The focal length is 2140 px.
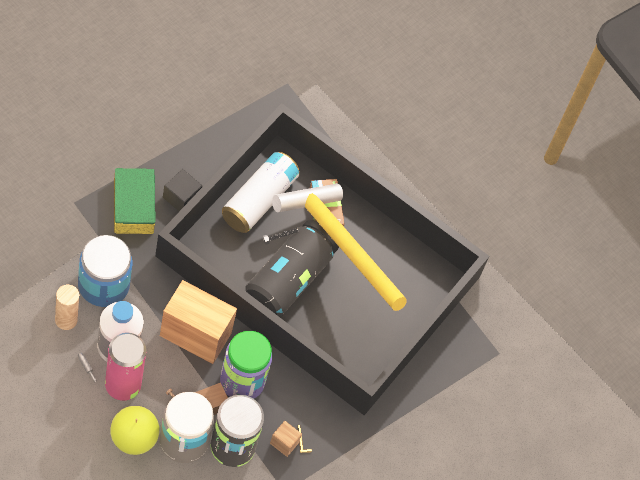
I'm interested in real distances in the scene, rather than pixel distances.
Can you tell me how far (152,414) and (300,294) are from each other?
301 mm

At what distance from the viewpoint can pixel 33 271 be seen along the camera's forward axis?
4.003m

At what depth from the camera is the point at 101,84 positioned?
420.1 centimetres

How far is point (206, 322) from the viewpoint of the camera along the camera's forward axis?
310.1 centimetres

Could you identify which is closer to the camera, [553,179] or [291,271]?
[291,271]

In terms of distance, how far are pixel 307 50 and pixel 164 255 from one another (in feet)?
3.862

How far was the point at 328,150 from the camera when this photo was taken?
10.784ft

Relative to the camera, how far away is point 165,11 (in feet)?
14.093

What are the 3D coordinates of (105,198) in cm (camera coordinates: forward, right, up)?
(327.0, -32.8, 6.3)

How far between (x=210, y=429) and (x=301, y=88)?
1.360m

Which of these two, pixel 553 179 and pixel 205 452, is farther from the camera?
pixel 553 179

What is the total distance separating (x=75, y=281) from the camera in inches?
126.04

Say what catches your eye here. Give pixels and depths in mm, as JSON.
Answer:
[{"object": "cylinder", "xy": [67, 307], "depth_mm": 3093}, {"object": "hammer", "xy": [340, 235], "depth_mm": 3166}]

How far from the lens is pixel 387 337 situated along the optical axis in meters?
3.224

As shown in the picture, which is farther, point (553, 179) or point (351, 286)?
point (553, 179)

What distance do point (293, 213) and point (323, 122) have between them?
173mm

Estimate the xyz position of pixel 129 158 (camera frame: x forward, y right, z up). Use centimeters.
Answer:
(413.6, -36.8, 15.8)

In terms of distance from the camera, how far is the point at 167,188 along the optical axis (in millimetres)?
3246
